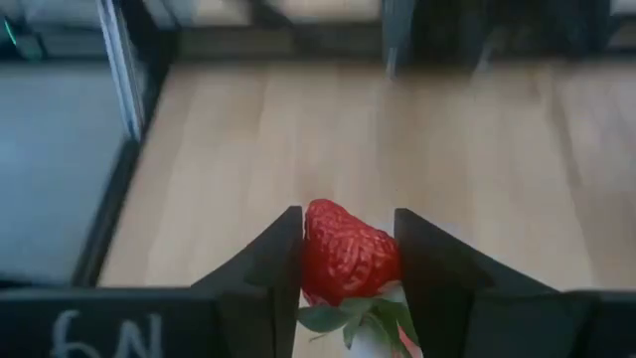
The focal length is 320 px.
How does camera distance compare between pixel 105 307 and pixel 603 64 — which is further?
pixel 603 64

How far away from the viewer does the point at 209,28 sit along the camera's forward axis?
0.421m

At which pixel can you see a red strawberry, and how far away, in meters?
(349, 257), 0.087 meters

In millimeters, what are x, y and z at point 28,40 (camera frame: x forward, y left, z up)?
(447, 403, 193)

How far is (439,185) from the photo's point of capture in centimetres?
32.1

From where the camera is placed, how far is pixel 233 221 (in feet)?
1.068

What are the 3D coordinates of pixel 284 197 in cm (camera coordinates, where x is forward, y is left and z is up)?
(33.1, 3.3, -1.9)

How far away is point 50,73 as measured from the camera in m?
0.442

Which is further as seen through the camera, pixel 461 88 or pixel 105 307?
pixel 461 88

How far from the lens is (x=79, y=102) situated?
41.1cm

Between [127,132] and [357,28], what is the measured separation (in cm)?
30.4

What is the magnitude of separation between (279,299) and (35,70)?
0.574 m

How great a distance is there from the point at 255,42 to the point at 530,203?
36.6 centimetres

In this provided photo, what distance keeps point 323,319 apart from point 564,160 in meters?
0.345

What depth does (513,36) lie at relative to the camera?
1.262 ft

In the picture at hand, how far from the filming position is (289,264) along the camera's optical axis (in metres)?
0.072

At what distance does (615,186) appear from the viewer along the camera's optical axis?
0.304m

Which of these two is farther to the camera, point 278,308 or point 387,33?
point 387,33
